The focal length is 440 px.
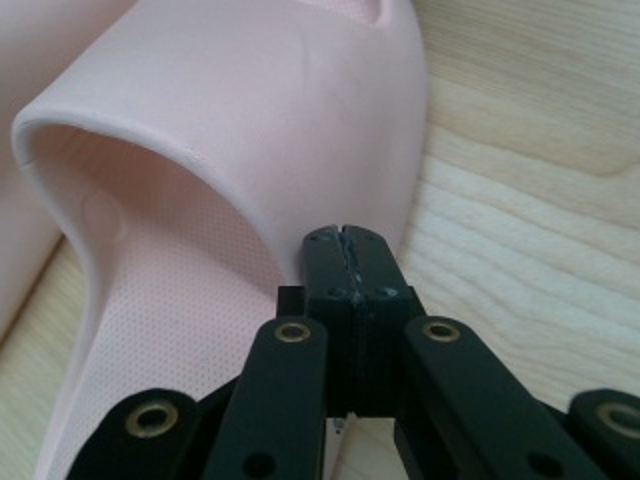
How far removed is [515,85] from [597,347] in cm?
9.4

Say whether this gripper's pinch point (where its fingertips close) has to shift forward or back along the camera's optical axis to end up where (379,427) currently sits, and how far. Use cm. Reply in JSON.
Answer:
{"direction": "forward", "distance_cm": 2.5}

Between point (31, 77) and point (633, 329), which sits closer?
point (633, 329)

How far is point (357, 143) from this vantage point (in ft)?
0.411

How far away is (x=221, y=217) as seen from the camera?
6.61 inches

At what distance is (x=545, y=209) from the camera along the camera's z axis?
14.5cm

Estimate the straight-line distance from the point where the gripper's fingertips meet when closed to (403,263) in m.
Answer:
0.045

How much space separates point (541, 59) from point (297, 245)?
0.126 m

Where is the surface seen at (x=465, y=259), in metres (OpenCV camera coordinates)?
(0.048, 0.006, 0.147)

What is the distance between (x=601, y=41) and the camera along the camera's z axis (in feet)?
0.517

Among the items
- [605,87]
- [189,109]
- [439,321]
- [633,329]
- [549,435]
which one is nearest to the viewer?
[549,435]

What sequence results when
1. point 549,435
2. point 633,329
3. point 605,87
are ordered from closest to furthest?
point 549,435, point 633,329, point 605,87

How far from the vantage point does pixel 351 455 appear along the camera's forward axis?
0.449 ft

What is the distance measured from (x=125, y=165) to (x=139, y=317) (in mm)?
58

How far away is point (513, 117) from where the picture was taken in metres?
0.157

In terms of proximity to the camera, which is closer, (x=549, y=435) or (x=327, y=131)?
(x=549, y=435)

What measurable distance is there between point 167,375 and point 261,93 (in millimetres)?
108

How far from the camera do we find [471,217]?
150mm

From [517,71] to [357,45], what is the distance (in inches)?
2.65

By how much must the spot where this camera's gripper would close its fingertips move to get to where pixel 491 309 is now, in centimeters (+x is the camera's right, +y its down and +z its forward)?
(4.9, 1.6, 2.8)

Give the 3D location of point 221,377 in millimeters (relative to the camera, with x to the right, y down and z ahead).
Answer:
(-34, 47, 148)

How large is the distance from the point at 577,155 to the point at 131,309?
170mm

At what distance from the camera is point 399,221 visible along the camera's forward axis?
15.1cm

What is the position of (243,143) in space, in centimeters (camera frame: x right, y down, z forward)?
(-1.6, -2.0, 9.1)

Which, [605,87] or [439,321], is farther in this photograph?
[605,87]

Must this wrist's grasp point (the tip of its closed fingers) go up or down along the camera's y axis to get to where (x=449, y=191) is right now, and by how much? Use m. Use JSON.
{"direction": "up", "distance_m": 0.024}

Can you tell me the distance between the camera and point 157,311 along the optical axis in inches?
6.44
